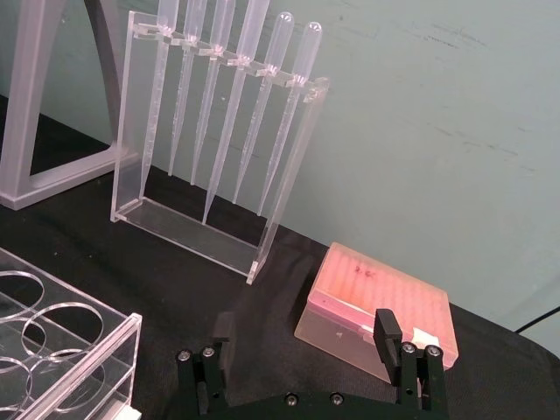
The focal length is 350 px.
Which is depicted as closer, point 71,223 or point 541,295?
point 71,223

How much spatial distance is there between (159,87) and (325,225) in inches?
20.82

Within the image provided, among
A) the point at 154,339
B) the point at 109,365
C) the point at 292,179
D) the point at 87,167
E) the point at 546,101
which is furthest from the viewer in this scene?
the point at 546,101

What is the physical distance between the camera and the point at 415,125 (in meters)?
0.612

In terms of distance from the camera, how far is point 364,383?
26.8 centimetres

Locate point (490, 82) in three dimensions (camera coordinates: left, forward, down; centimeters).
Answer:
(-34.0, 54.9, -20.7)

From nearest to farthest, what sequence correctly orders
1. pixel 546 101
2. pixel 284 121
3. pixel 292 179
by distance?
pixel 284 121 → pixel 292 179 → pixel 546 101

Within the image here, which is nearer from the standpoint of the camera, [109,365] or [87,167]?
[109,365]

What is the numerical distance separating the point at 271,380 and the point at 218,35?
0.258 m

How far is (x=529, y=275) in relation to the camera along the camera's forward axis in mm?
660

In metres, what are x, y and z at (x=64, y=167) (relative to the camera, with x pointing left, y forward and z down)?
(0.230, 0.366, -0.046)

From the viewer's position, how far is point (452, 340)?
0.254m

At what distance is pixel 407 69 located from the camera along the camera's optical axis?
1.899 feet

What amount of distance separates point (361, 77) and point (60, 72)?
0.710 m

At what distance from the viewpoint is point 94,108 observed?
833 millimetres

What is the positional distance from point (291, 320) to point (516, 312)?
24.97 inches

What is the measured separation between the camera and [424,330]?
258 millimetres

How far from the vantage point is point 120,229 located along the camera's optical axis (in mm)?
332

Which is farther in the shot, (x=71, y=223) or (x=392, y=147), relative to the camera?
(x=392, y=147)

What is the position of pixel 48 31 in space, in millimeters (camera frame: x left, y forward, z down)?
(184, 272, -143)

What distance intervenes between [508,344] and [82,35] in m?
0.949

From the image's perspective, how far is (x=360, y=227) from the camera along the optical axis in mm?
734

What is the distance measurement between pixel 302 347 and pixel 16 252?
0.239m
